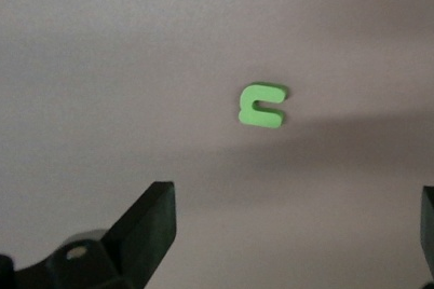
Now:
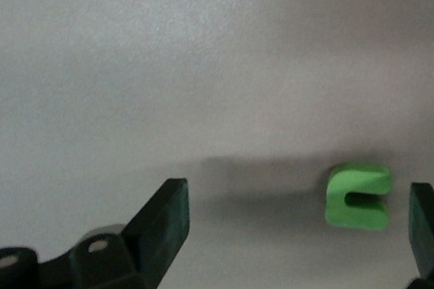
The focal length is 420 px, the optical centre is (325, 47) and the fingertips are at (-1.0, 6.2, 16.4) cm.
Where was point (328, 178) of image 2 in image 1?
[241, 91]
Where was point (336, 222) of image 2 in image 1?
[245, 121]
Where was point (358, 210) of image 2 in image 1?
[261, 113]
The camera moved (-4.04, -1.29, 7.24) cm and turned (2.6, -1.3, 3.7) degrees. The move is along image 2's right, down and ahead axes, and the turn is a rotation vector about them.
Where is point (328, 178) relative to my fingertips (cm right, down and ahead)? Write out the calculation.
In image 1: (241, 91)
Lens distortion: small
Without the rotation = (241, 91) rotated by (-2.6, 1.3, -3.7) degrees = (254, 115)
Shift in x = 254 - 328 = -74 px
Pixels from centre = 254 - 325 = -71 px
Depth = (focal length × move right - pixels from centre × move ahead) / shift = (420 × (-4.04) - (-71) × 7.24) / (-74) = (-1696.8 - (-514.04)) / (-74) = -1182.76 / (-74) = 16.0 cm
Right of the camera = (x - centre x) × depth / focal length = (328 - 325) × 16.0 / 420 = 0.1 cm
Down from the camera = (y - centre y) × depth / focal length = (178 - 47) × 16.0 / 420 = 5.0 cm
Offset = (right, down, depth) - fingertips = (0.1, 5.0, 16.0) - (-1.0, 6.2, 16.4) = (1.1, -1.2, -0.4) cm
If I closed now, would that point be between the fingertips? maybe
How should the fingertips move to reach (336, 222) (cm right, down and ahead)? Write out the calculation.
In image 1: (245, 121)
Lens distortion: small
Without the rotation = (245, 121) rotated by (-2.6, 1.3, -3.7) degrees = (260, 145)
Shift in y = 145 - 222 = -77 px
Pixels from centre = 145 - 47 = 98 px
Depth = (focal length × move down - pixels from centre × move ahead) / shift = (420 × (-1.29) - 98 × 7.24) / (-77) = (-541.8 - 709.52) / (-77) = -1251.32 / (-77) = 16.3 cm
Right of the camera = (x - centre x) × depth / focal length = (336 - 325) × 16.3 / 420 = 0.4 cm
Down from the camera = (y - centre y) × depth / focal length = (222 - 47) × 16.3 / 420 = 6.8 cm
Offset = (right, down, depth) - fingertips = (0.4, 6.8, 16.3) - (-1.0, 6.2, 16.4) = (1.4, 0.6, -0.1) cm
If I closed now, would that point be between the fingertips? yes
